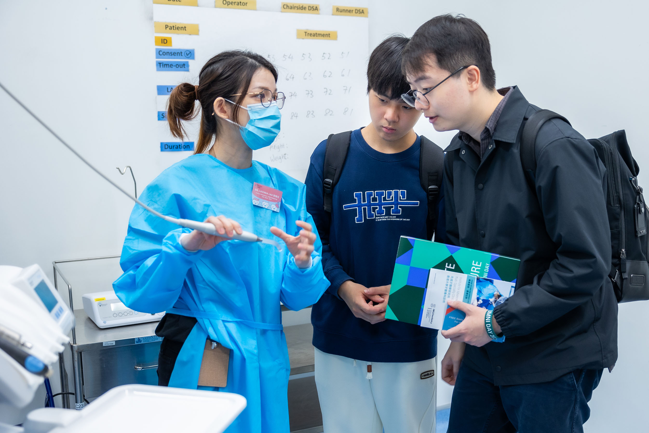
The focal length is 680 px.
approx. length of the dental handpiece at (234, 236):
0.7 feet
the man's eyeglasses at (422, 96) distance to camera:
5.0 feet
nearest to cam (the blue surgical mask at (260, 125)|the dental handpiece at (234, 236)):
the dental handpiece
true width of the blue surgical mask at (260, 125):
0.5 feet
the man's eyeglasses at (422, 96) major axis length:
0.6 feet
